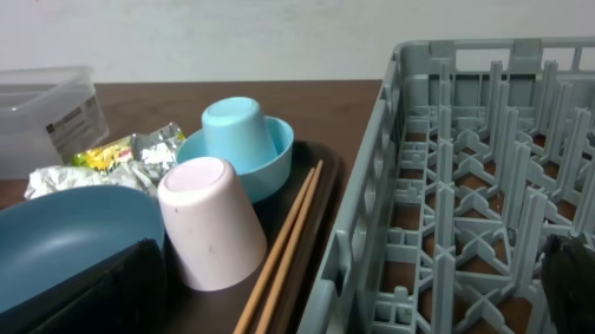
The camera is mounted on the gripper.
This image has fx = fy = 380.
The span of the white cup at (213, 227) from edge to edge is 62 millimeters.
The estimated length of the white cup at (213, 227) is 99 millimeters.
Of the white cup at (213, 227) and the large dark blue bowl at (43, 240), the one nearer the lens is the white cup.
The real-world distance between the large dark blue bowl at (43, 240) and the white cup at (213, 227) is approximately 187 millimeters.
